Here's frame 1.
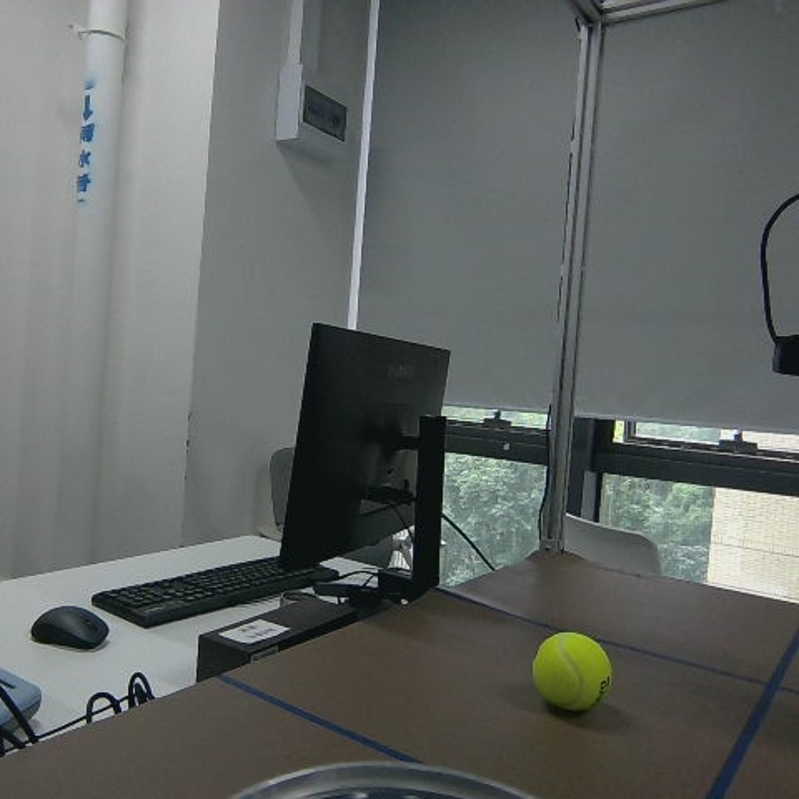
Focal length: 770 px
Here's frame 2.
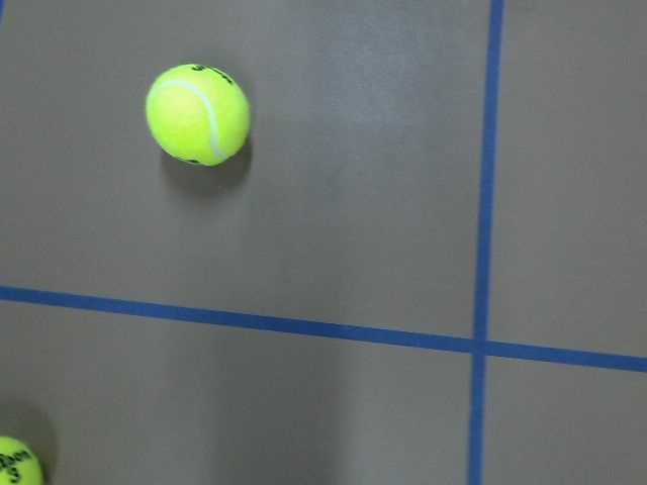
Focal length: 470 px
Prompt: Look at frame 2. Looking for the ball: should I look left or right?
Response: Left

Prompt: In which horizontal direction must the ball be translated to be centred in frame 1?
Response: Left

